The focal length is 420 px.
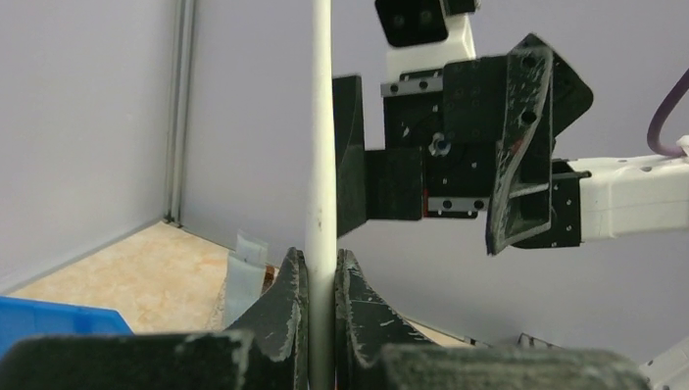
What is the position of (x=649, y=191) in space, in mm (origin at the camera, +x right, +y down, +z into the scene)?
(223, -2, 318)

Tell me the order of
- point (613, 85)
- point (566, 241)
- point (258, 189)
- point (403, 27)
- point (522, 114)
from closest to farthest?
point (522, 114) → point (403, 27) → point (566, 241) → point (613, 85) → point (258, 189)

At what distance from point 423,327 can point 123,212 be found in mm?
598

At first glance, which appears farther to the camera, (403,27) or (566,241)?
(566,241)

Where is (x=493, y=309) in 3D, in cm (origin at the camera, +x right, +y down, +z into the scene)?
(25.9, 20.0, 74.7)

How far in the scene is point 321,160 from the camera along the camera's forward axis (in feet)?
0.387

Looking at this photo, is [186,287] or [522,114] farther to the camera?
[186,287]

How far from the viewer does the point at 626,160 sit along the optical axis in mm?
343

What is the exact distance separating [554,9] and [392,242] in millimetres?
435

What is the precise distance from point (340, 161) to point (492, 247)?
0.105m

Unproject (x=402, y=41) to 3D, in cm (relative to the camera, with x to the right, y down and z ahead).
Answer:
(3.8, -10.3, 28.7)

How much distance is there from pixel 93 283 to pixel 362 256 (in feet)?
1.486

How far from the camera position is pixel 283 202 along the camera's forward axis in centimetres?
82.0

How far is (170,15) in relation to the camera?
29.20 inches

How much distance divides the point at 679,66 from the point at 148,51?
79.3 centimetres

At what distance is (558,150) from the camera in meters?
0.640

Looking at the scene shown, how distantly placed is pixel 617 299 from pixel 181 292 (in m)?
0.686

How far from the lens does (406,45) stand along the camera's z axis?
288 millimetres

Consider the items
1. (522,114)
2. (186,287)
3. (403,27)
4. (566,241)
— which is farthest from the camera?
(186,287)

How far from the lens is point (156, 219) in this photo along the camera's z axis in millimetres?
872

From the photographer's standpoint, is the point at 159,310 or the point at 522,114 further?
the point at 159,310

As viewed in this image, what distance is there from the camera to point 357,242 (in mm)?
798

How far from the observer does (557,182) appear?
0.324 metres
